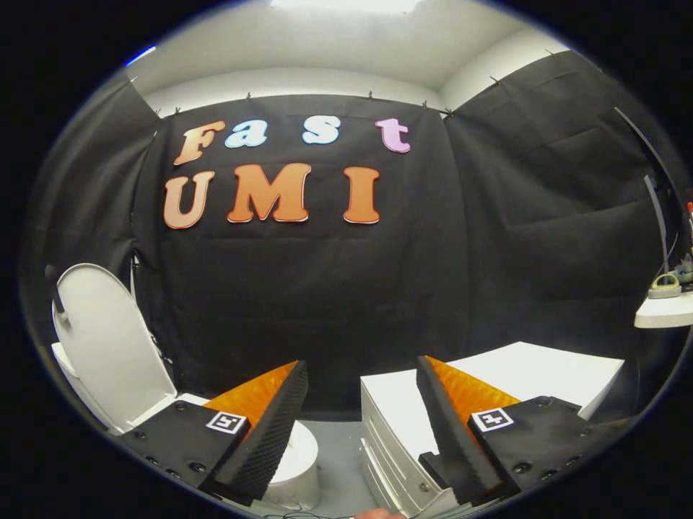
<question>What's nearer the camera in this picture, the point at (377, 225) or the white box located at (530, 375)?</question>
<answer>white box located at (530, 375)</answer>
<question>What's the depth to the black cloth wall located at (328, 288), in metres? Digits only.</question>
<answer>1.052</answer>
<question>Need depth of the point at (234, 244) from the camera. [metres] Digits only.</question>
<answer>1.021</answer>
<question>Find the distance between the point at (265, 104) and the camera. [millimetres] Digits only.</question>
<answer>1126</answer>
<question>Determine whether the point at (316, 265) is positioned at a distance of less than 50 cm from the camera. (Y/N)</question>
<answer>N</answer>
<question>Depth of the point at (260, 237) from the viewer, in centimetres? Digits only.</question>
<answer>103.4</answer>
